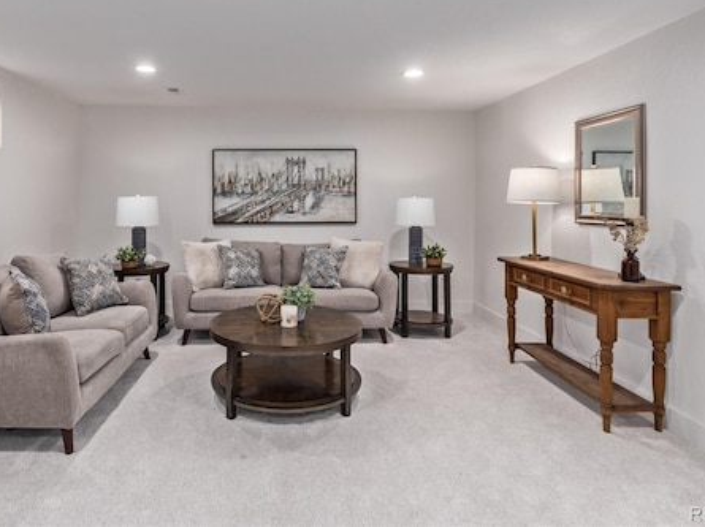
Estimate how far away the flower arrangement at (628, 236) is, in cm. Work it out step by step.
Edges: (608, 228), (648, 228)
Physical span ~ 23.4 cm
Span in the image = 648 - 608 = 40 px
Focal length ~ 500 px
Distance from the camera = focal length * physical span / span in the image = 500 * 23.4 / 40 = 292.5 cm
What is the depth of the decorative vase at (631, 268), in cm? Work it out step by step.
Edges: (632, 250), (632, 282)
Physical span ~ 18.4 cm
Span in the image = 282 - 250 = 32 px
Distance from the camera = focal length * physical span / span in the image = 500 * 18.4 / 32 = 287.5 cm
